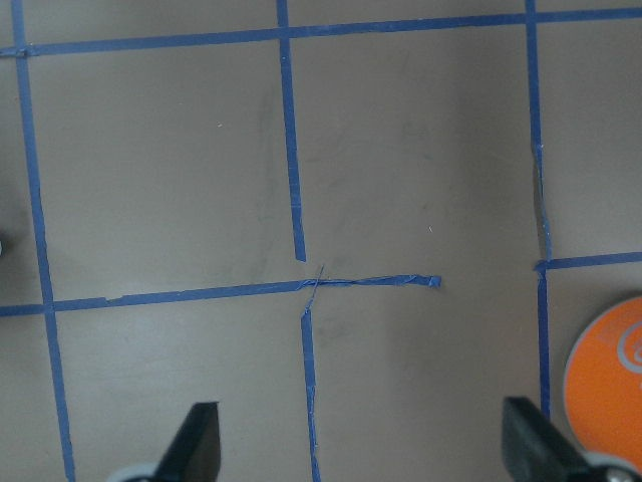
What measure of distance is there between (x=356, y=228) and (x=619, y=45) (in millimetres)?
312

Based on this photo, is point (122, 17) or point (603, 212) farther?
point (603, 212)

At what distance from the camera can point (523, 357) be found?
0.471 meters

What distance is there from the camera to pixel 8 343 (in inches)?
17.61

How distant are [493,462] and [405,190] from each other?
29.4 cm

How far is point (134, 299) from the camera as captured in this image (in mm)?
449

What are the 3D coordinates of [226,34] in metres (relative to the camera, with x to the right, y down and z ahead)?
(-0.089, -0.194, 0.433)

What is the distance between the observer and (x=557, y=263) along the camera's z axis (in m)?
0.465

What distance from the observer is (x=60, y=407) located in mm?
454

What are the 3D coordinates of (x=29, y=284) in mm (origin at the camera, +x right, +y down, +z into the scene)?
(-280, 40, 444)

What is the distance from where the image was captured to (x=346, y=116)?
444 mm

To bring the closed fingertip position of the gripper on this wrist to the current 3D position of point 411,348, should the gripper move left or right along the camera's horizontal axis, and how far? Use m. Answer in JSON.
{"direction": "right", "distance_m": 0.077}

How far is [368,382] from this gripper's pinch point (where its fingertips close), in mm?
318

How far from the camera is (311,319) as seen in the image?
1.504ft

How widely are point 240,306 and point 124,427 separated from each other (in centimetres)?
16.6

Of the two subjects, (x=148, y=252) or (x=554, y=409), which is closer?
(x=148, y=252)

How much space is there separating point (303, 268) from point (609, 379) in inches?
11.37

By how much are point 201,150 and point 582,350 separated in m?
0.413

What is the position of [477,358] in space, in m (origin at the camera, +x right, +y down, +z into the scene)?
(0.157, 0.117, 0.469)

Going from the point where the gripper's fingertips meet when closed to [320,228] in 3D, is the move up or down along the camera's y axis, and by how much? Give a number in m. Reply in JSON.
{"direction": "up", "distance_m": 0.072}

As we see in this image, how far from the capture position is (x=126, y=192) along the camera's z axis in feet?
1.447

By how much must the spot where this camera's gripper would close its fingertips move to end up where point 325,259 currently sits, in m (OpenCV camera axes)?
(-0.009, -0.041, 0.294)

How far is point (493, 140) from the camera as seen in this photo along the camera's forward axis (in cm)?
45.2

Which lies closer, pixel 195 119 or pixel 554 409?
pixel 195 119

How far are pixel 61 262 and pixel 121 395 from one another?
0.141m
